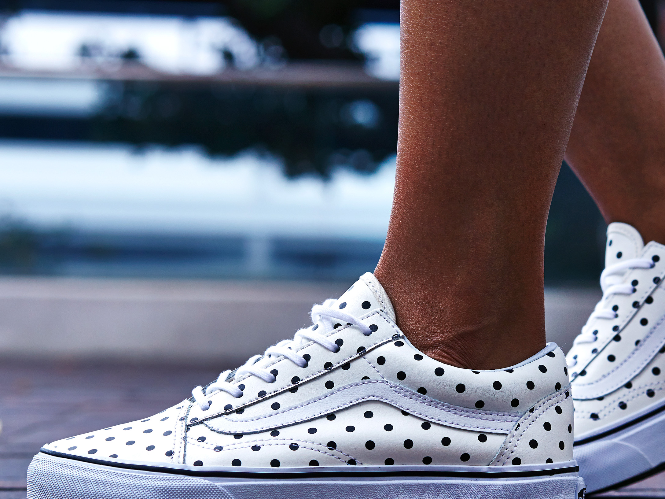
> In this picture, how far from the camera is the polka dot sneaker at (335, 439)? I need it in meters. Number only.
0.650
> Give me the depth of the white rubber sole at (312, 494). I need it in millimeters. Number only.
644
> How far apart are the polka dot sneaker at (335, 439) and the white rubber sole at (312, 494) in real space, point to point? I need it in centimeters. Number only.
3.0
